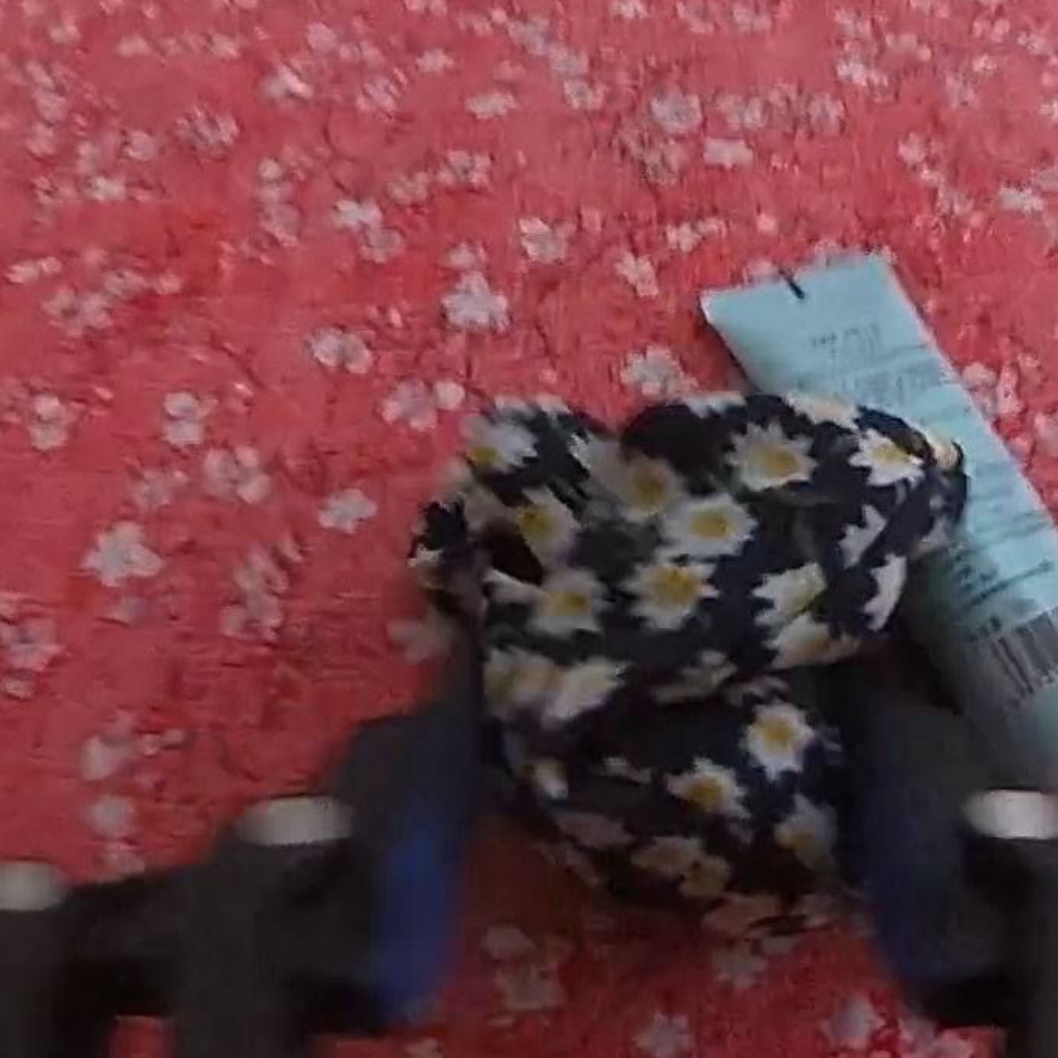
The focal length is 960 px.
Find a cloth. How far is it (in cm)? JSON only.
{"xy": [652, 587], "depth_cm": 9.7}
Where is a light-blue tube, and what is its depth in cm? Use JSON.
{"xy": [1006, 607], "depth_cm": 12.0}
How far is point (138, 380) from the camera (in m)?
0.162
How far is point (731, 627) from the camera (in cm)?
9.2
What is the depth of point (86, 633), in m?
0.131
